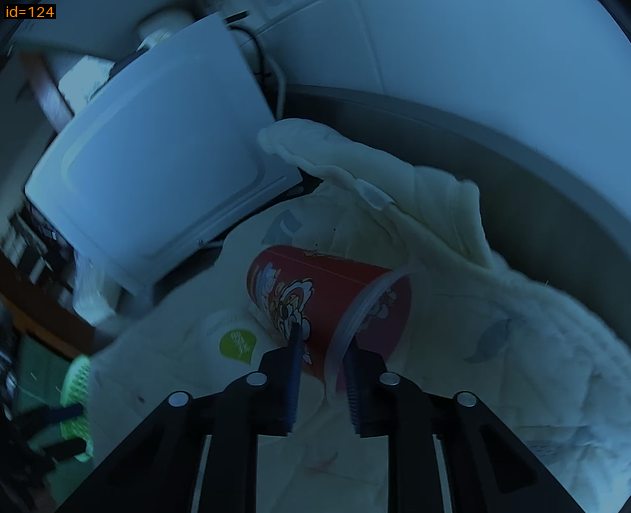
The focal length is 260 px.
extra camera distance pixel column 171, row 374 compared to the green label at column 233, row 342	7.0 centimeters
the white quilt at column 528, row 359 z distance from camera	11.2 centimeters
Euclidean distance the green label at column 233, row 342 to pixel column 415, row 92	21.6 centimeters
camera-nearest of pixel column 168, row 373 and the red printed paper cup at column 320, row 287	the red printed paper cup at column 320, row 287
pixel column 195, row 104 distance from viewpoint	20.2 centimeters
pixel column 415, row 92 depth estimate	15.2 centimeters
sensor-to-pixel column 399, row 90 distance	16.6 centimeters
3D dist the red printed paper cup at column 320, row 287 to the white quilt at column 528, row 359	14.5 centimeters
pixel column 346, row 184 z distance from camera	13.8 centimeters
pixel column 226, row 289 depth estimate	25.4 centimeters
